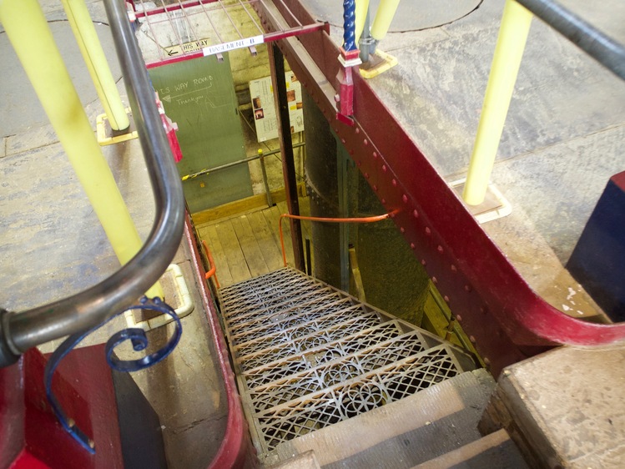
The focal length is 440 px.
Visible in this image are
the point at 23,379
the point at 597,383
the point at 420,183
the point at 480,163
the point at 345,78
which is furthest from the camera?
the point at 345,78

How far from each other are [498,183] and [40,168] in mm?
2919

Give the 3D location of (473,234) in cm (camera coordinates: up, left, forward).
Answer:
(0, -66, 181)

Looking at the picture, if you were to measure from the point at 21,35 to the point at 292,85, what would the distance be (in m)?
6.44

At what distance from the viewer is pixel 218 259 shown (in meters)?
8.14

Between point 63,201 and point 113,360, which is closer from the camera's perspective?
point 113,360

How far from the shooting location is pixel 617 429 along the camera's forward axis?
1.41 meters

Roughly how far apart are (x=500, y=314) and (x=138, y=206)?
2085mm

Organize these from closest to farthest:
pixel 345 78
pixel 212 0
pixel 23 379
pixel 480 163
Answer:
pixel 23 379
pixel 480 163
pixel 345 78
pixel 212 0

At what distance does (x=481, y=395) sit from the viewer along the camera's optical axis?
223cm

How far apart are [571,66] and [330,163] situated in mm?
2284

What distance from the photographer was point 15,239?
103 inches

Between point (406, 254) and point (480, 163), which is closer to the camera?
point (480, 163)

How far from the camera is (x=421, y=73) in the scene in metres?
2.73

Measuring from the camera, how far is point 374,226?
4602 mm

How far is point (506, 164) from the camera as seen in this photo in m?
2.26

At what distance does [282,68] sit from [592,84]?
3.11 m

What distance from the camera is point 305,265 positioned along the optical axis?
7.10 metres

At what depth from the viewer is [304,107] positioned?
4.56 metres

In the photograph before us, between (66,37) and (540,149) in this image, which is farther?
(66,37)

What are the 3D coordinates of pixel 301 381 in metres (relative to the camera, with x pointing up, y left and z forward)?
(-0.93, 0.07, 2.77)

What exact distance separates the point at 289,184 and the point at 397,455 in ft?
13.5

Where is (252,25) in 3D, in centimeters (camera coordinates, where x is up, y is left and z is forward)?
(307, 88, 644)
